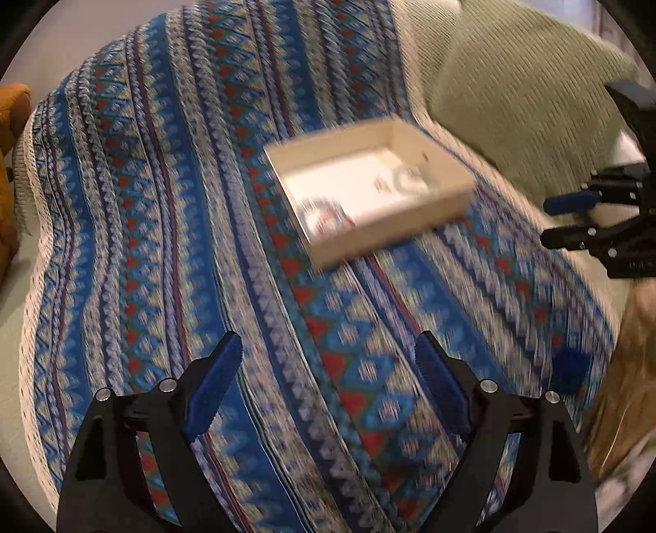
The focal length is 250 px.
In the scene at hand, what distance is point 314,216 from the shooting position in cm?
29.4

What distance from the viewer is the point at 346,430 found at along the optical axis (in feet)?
0.549

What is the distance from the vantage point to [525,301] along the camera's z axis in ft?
0.680

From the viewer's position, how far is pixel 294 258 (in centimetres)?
26.5

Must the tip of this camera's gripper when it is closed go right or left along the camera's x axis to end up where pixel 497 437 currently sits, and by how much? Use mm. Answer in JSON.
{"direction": "right", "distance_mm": 47}

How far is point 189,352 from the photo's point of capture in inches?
8.39

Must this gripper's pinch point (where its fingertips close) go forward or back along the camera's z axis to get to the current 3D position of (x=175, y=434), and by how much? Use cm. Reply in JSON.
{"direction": "back", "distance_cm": 8.3}

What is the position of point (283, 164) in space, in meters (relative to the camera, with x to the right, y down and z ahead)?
(-0.061, -0.144, 0.329)

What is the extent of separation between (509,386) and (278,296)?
238 mm

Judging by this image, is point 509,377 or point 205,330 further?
point 205,330

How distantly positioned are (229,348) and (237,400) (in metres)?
0.127

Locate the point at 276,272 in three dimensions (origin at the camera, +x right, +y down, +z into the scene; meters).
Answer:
(-0.053, 0.005, 0.257)

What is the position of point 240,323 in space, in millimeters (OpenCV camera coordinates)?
(-83, 53, 228)

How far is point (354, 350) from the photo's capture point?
205 mm

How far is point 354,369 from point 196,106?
40.3cm

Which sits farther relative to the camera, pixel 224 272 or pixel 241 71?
pixel 241 71

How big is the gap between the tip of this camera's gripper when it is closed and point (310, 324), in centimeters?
9.5

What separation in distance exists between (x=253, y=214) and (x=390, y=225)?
17.0 cm

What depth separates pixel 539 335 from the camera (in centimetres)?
18.5

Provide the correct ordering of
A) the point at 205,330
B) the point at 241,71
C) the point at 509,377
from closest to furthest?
the point at 509,377
the point at 205,330
the point at 241,71

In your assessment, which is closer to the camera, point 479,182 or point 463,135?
point 479,182

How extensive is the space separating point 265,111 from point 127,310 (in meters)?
0.349

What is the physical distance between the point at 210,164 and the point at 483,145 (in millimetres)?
446

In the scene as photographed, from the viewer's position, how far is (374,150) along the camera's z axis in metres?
0.364

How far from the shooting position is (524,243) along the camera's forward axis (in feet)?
0.813

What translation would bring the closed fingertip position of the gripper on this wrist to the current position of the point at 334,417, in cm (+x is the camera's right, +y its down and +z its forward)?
(0.6, 8.3, 4.4)

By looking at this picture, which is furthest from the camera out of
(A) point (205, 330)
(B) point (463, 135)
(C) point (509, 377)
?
(B) point (463, 135)
